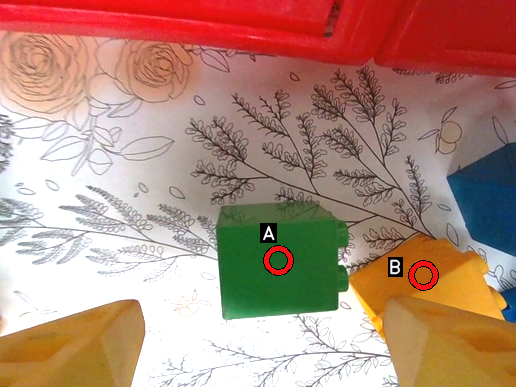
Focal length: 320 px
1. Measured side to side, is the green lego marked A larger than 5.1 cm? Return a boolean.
false
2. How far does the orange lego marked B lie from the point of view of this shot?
11.0 cm
